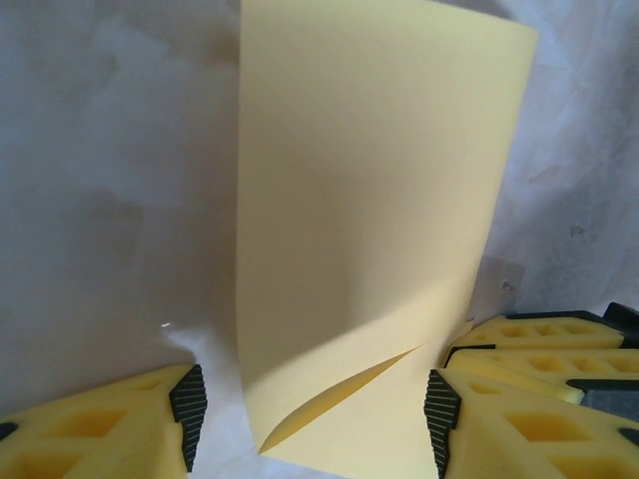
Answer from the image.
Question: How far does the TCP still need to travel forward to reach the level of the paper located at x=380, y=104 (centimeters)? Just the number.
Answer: 3

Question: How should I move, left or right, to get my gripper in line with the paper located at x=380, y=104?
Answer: right

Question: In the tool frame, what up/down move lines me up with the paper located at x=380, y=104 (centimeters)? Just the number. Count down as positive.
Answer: -6

